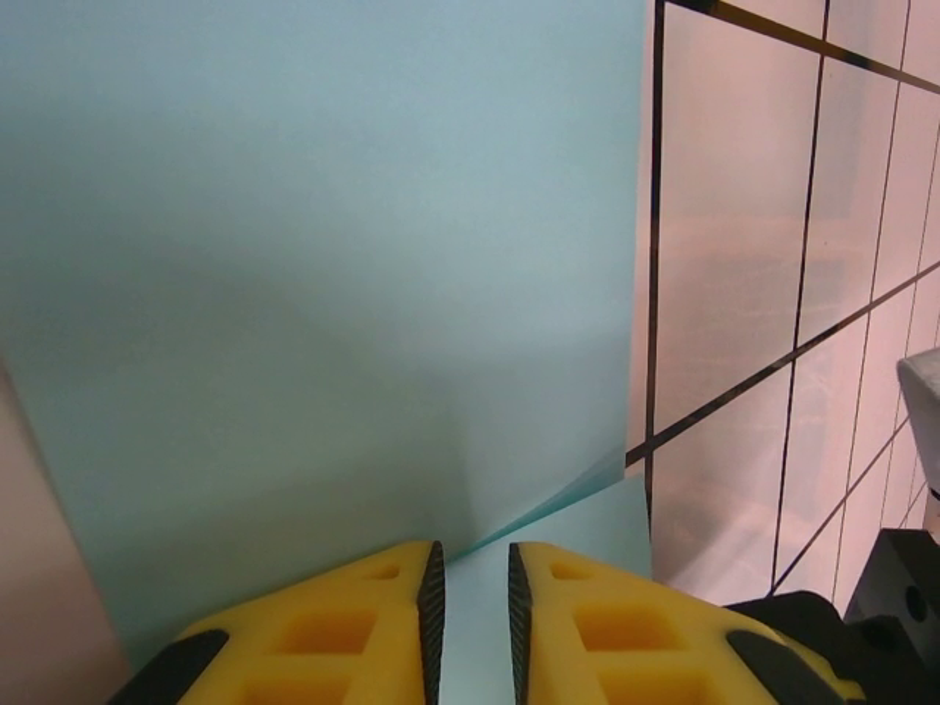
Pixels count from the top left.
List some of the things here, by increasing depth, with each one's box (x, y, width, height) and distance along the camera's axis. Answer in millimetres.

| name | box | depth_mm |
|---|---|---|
| light blue paper sheet | [0, 0, 643, 664] | 72 |
| light blue paper sheet | [441, 477, 210, 228] | 109 |

